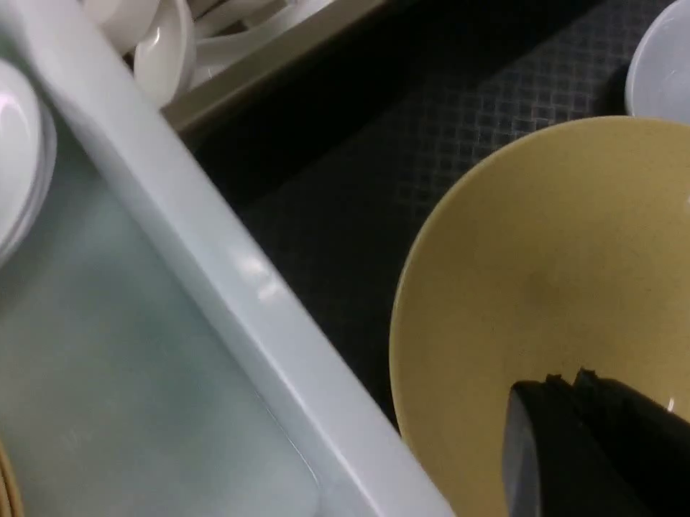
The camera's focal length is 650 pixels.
Q1. What's the as-the-crow-flies distance from the point at (x=576, y=252) to pixel (x=290, y=263) in cm?
A1. 15.2

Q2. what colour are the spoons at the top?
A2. they're white.

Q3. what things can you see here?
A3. there's a big round dish, some white spoons, other white dishes, a dark textured mat and part of a black gripper.

Q4. Pixel (x=110, y=410) farther than pixel (x=235, y=273) by in cm?
A4. 11.8

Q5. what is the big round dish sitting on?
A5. a dark textured surface

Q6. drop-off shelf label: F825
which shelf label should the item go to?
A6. it should go to F825.

